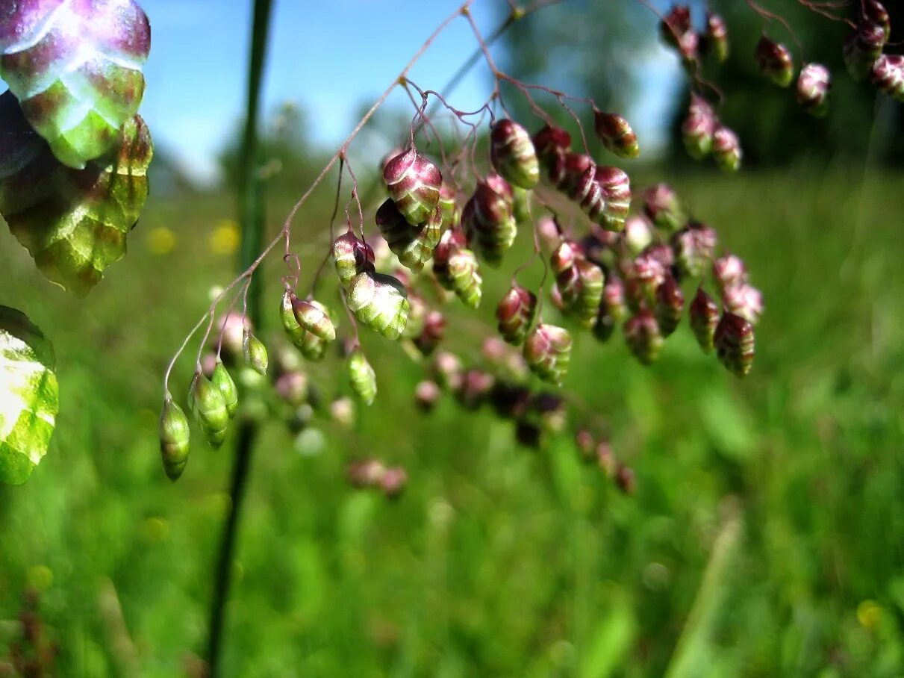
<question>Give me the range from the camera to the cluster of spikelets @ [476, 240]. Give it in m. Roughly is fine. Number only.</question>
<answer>0.07</answer>
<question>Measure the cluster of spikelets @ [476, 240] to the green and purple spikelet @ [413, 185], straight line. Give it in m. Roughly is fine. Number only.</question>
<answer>0.01</answer>
